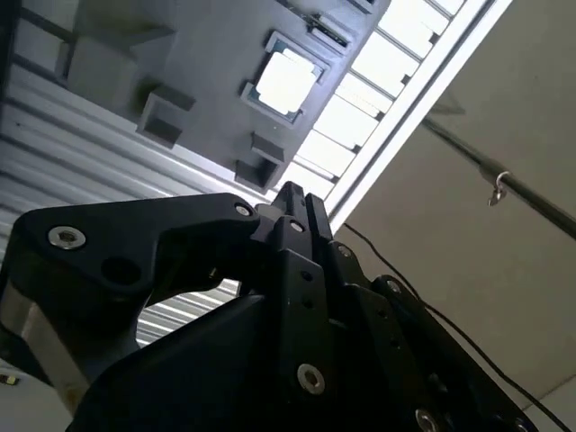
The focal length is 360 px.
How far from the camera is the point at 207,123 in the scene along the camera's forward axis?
339 mm

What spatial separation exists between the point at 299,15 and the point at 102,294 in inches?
11.71

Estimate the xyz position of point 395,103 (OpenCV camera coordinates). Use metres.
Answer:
(0.106, -0.109, 0.347)

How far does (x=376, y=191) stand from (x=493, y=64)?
1.830 feet

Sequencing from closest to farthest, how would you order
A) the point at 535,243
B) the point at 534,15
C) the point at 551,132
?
the point at 534,15, the point at 551,132, the point at 535,243

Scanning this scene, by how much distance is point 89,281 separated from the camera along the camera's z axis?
63 millimetres

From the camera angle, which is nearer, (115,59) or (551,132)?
(115,59)

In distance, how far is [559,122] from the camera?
4.135ft

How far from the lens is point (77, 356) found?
0.207ft

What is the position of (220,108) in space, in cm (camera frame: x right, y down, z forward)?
(-6.2, -10.0, 33.2)

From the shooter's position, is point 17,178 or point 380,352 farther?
point 17,178

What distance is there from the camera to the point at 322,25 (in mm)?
276

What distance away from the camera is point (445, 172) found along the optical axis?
1.328 metres

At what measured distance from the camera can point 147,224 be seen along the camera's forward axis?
8.3 cm

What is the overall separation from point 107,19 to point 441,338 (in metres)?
0.334

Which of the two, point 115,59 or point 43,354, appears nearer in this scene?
point 43,354

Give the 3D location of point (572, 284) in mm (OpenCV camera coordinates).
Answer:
(1377, 335, 1698)

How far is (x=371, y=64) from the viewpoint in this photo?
0.326m

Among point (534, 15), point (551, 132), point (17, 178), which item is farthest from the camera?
point (551, 132)

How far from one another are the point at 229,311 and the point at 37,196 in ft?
1.278

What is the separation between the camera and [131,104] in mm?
327

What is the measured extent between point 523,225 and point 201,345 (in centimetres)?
174.2

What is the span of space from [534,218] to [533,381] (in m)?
1.265
